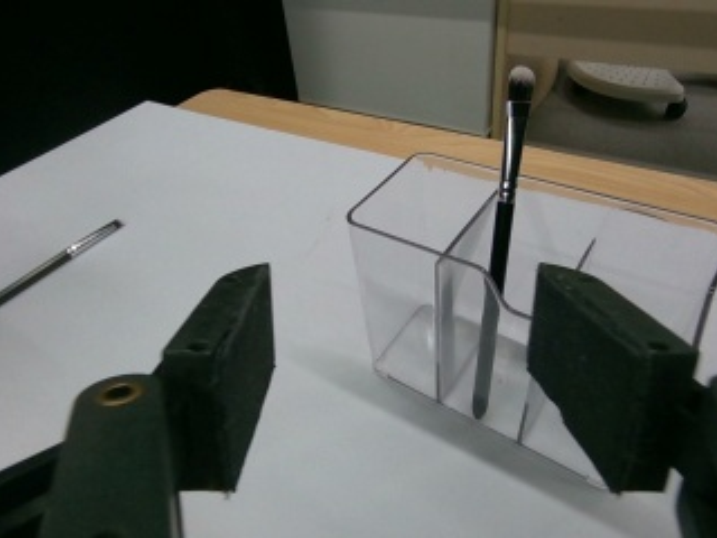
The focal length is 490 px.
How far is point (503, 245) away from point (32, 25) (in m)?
1.304

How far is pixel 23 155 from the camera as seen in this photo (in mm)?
1141

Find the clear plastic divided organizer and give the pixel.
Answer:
(467,314)

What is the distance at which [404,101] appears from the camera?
1587 millimetres

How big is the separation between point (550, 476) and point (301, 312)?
16.2 cm

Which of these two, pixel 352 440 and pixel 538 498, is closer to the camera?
pixel 538 498

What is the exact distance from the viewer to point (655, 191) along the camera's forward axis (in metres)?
0.378

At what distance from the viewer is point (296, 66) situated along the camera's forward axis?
173.5 cm

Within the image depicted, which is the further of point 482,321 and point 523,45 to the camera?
point 523,45

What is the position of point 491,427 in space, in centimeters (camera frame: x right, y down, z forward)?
(6.2, 7.4, 22.6)

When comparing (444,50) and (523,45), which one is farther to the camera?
(444,50)

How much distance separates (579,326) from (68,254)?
38.8 centimetres

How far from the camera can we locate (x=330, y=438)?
23.6 cm

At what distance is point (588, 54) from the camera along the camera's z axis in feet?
4.092

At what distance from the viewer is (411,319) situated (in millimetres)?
211

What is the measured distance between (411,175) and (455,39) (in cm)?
131.8

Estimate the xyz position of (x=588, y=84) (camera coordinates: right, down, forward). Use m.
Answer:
(0.790, -0.636, 1.663)

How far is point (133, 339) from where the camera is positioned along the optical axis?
0.301 meters
